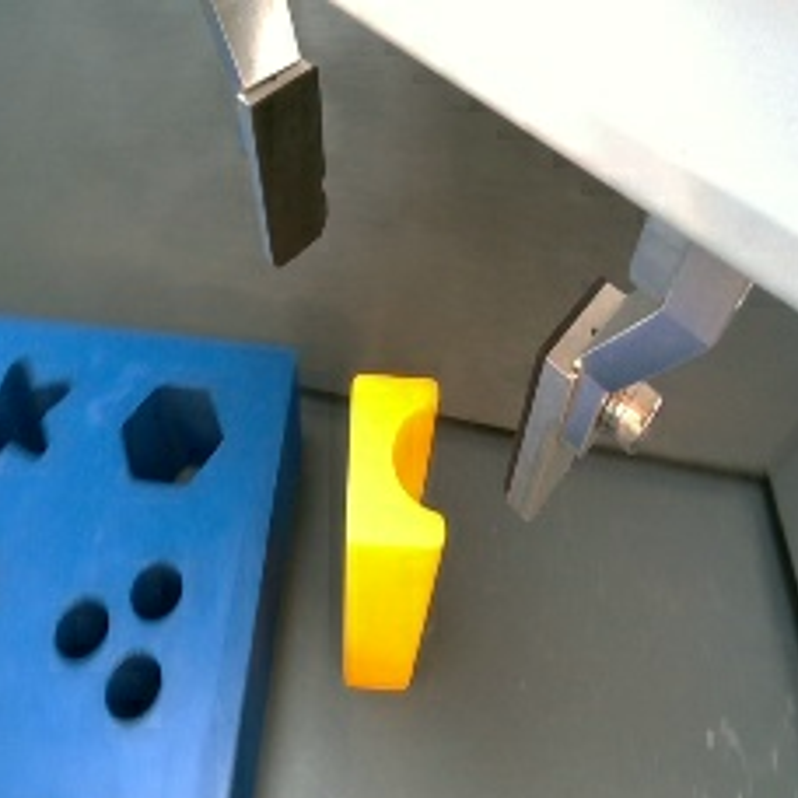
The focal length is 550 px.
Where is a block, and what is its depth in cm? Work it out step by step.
Position in the image: (393, 544)
Edges: (349, 531), (444, 534)
Span in the image = √((444 - 349)² + (534 - 531)²) = 95 px
Actual span ≈ 2.7 cm
Distance from the camera = focal length · actual span / span in the image = 550 · 2.7 / 95 = 15.6 cm
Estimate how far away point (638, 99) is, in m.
0.07
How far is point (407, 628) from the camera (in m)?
0.19
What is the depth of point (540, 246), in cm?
27.5
